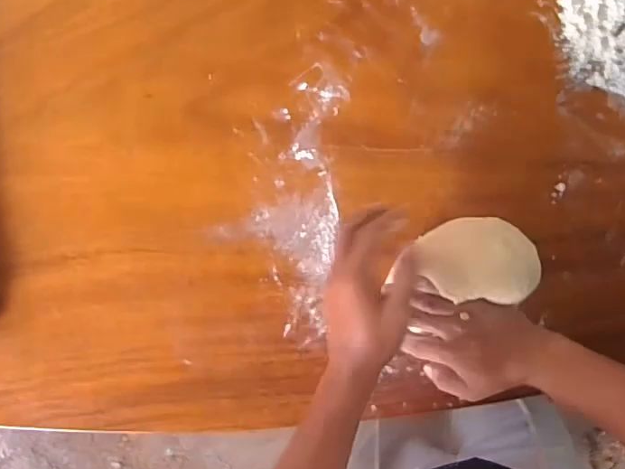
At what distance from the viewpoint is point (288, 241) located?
24.28 inches

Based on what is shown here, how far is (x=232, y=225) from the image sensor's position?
62.4 centimetres

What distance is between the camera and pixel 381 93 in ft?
1.928

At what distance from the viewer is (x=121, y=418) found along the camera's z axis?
0.674 metres

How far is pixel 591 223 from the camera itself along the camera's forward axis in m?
0.570

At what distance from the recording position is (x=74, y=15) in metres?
0.619

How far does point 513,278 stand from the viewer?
0.495 metres

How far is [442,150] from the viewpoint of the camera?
0.584 metres

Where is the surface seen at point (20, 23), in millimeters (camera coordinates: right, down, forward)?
(-400, -269, 629)

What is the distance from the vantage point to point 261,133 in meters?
0.609

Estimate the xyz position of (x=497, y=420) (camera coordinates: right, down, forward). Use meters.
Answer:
(0.246, 0.257, 0.700)

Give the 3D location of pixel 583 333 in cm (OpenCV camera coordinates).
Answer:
(31.1, 11.8, 58.5)

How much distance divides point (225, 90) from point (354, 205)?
196 millimetres
